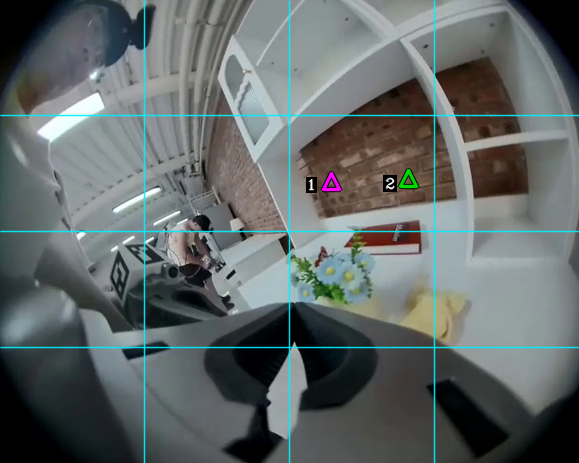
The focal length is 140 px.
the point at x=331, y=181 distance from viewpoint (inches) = 29.9
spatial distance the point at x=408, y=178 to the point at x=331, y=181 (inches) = 15.6
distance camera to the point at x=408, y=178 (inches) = 17.9
